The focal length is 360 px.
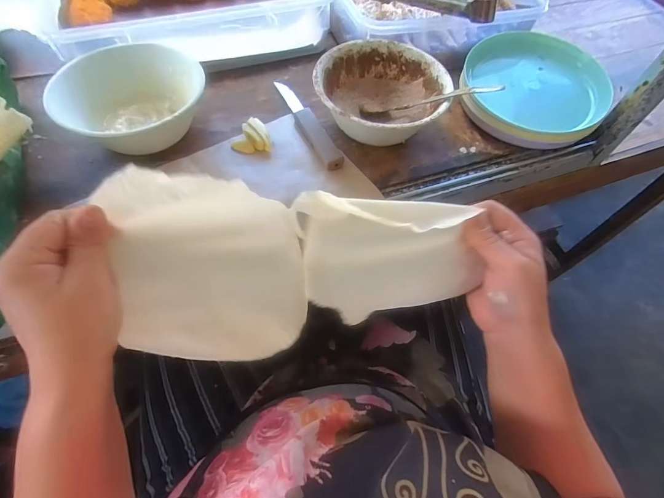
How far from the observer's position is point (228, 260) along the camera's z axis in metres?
0.265

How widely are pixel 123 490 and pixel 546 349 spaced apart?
34.0 cm

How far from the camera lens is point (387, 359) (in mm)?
533

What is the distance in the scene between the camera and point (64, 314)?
21.3 centimetres

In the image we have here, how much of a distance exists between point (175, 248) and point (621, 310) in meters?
1.499

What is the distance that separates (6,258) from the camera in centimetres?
21.0

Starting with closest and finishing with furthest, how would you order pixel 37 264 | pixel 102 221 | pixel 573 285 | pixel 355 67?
pixel 37 264, pixel 102 221, pixel 355 67, pixel 573 285

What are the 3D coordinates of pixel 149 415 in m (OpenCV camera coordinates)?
(-0.241, 0.219, 0.476)

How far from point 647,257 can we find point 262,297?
1.617 m

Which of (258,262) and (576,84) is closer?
(258,262)

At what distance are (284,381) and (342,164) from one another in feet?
0.943

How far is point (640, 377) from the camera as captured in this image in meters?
1.121

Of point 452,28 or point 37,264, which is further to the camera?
point 452,28

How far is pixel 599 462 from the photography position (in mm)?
317

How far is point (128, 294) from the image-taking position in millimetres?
250

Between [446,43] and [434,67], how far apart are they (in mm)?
104

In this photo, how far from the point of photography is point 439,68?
429 mm

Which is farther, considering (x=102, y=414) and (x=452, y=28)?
(x=452, y=28)

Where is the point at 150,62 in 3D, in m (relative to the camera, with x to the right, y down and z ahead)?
(-0.211, -0.218, 0.421)

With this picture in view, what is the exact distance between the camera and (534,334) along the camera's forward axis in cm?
28.9

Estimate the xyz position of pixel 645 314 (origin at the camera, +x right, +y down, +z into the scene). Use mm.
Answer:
(1075, 225, 1239)

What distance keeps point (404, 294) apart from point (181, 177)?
196 millimetres

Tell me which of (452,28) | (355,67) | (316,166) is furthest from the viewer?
(452,28)
